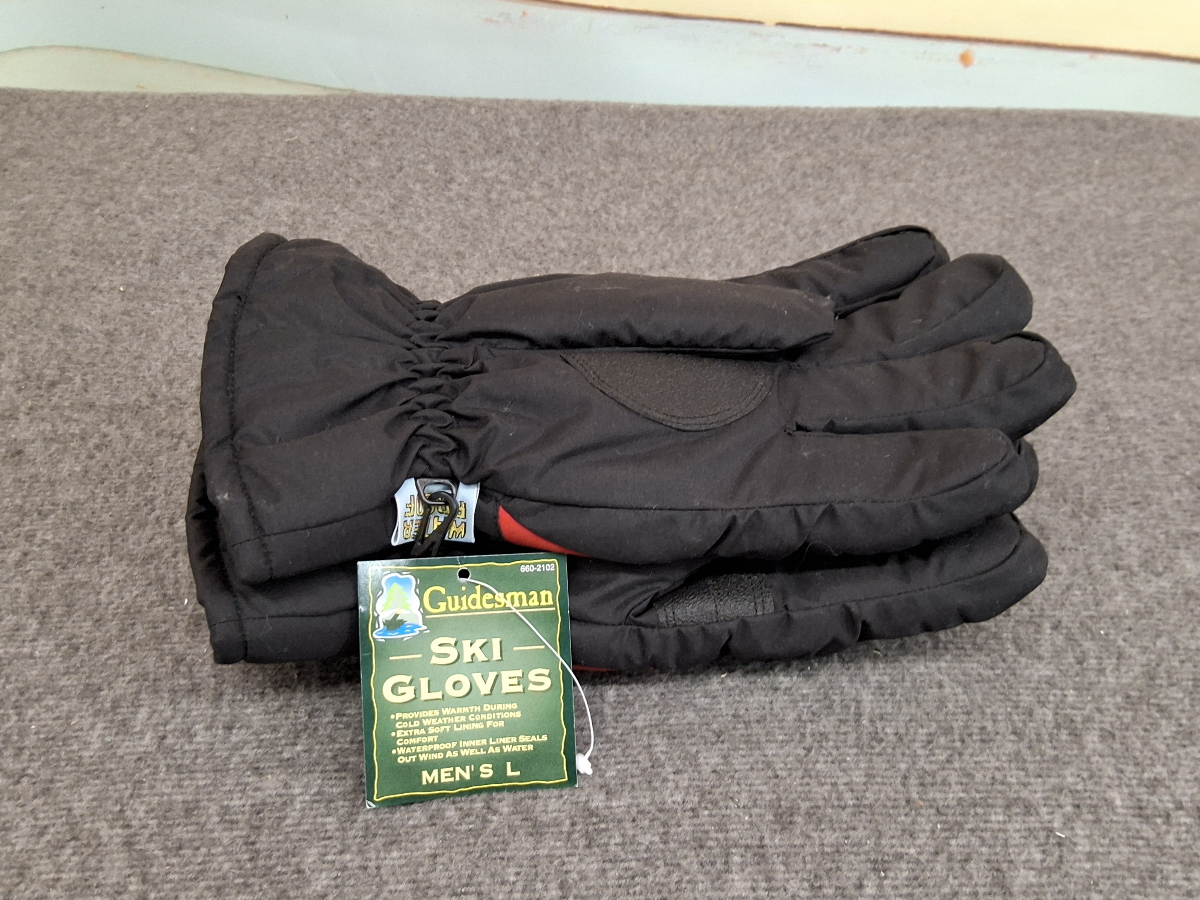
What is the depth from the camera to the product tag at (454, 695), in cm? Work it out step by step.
Opposite edges: (468, 555), (466, 791)
Real size across the line of sight: about 7.1 cm
Size in the image = sqrt((468 - 466)^2 + (791 - 555)^2) = 236 px
Focal length: about 870 px
Distance from the camera = focal length * real size / size in the image = 870 * 7.1 / 236 = 26.2 cm
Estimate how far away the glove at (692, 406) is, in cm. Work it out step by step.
Opposite edges: (202, 401), (1073, 390)
Real size across the line of sight: about 29.6 cm
Size in the image = sqrt((1073 - 202)^2 + (401 - 390)^2) = 871 px
Distance from the camera = focal length * real size / size in the image = 870 * 29.6 / 871 = 29.6 cm
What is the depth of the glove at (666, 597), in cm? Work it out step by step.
Opposite edges: (186, 543), (1023, 597)
Real size across the line of sight: about 30.1 cm
Size in the image = sqrt((1023 - 186)^2 + (597 - 543)^2) = 839 px
Distance from the camera = focal length * real size / size in the image = 870 * 30.1 / 839 = 31.2 cm
